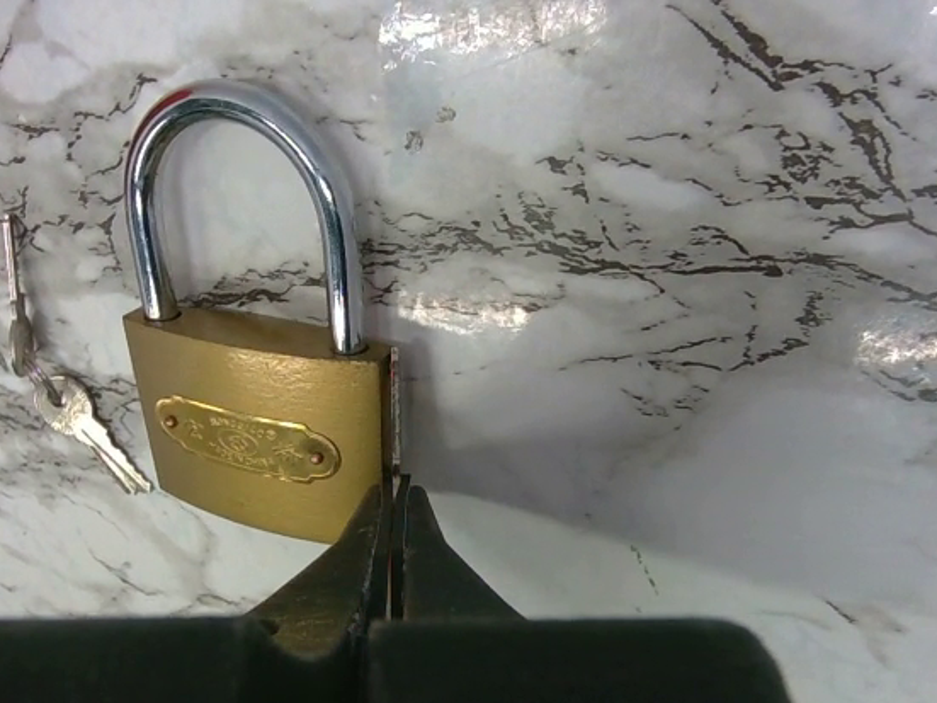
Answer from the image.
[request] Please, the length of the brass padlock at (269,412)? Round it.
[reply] 0.10 metres
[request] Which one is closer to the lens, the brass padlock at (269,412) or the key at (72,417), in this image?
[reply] The brass padlock
